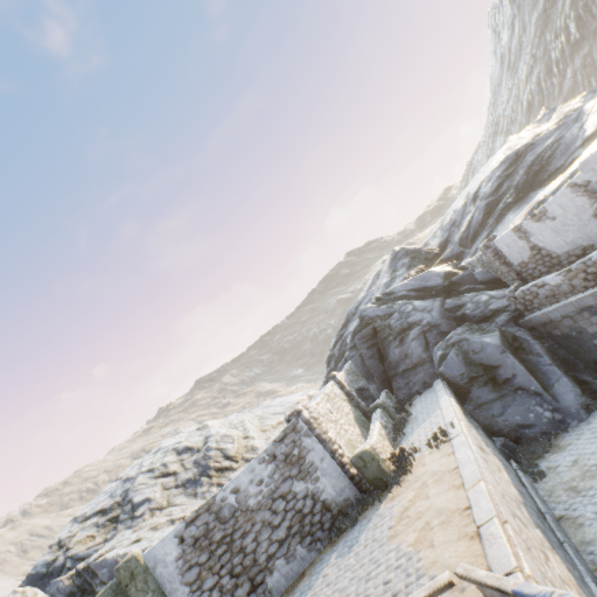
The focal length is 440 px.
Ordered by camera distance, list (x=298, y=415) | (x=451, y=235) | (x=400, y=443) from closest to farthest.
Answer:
1. (x=298, y=415)
2. (x=400, y=443)
3. (x=451, y=235)

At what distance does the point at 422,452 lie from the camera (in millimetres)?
13070

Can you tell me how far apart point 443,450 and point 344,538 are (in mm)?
3438

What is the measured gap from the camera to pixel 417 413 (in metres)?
17.7

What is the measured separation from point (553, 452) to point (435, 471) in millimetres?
6736

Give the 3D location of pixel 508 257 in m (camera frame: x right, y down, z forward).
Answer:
(8.37, -1.68, 18.37)

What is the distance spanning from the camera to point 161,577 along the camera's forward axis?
11.1 metres

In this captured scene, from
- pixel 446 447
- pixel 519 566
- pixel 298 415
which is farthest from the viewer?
pixel 298 415

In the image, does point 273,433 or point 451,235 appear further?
point 451,235

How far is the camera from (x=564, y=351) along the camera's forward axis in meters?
17.4

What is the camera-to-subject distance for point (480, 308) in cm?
1954

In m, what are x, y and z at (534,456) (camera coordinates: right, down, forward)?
(7.90, 5.34, 15.79)

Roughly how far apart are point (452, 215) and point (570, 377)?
18.0m

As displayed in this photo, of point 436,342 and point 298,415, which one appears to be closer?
point 298,415

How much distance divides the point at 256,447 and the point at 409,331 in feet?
28.9

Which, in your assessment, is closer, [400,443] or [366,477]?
[366,477]

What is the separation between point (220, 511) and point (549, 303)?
13.5 m

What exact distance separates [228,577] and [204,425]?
45.4 feet

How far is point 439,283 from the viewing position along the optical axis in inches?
858

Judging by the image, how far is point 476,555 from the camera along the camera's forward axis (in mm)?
7050

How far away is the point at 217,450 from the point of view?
20.5 metres

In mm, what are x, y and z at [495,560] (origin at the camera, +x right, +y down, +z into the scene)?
(2643, 3572, 6374)

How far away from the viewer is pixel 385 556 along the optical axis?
30.0 ft
